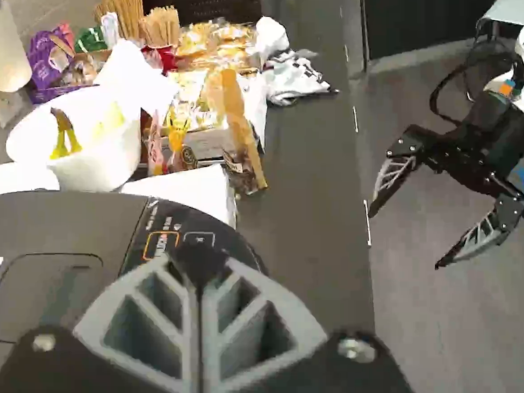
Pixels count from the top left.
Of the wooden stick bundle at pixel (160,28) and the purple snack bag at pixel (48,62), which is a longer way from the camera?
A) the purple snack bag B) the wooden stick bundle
B
